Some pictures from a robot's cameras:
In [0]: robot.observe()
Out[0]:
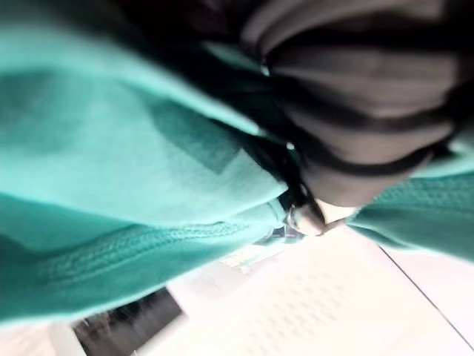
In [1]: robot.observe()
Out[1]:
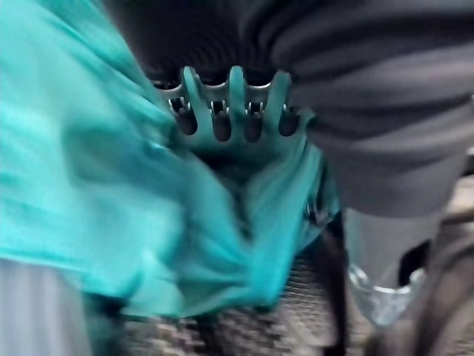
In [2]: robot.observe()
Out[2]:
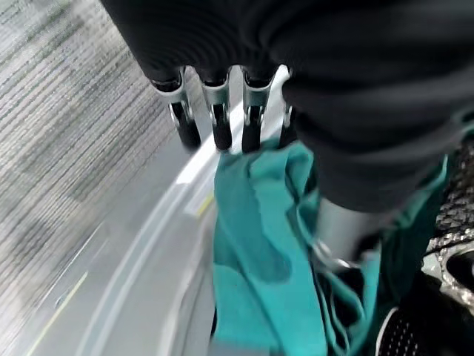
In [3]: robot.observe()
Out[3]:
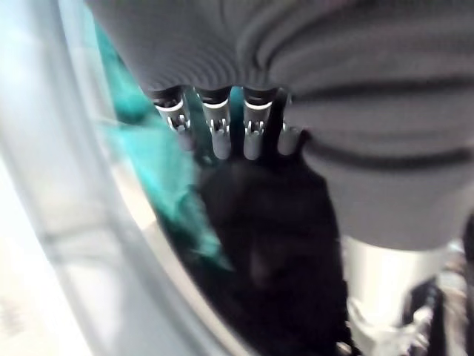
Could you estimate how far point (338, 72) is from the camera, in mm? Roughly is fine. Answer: Roughly 51 mm
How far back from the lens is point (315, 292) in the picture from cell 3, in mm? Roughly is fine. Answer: Roughly 127 mm
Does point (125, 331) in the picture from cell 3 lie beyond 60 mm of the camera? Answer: Yes
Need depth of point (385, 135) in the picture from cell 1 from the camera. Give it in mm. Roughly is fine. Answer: Roughly 49 mm
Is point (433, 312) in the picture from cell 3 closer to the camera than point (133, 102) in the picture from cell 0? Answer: No
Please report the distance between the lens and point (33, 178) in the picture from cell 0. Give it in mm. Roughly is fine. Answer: Roughly 65 mm
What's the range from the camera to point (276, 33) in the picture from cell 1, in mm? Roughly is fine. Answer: Roughly 43 mm
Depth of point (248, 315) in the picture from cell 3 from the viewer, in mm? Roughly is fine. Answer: Roughly 129 mm
